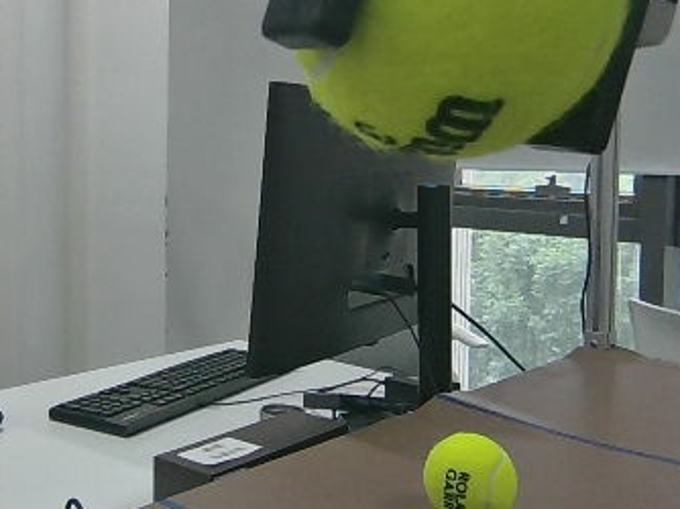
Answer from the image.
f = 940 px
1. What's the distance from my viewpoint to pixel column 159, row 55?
2282 mm
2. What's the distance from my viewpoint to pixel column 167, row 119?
2291 mm
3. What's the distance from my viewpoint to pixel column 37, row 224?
2432 mm
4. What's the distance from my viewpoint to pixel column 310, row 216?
1059 mm
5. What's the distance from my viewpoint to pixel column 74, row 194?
2482 mm
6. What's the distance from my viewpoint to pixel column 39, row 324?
2471 mm
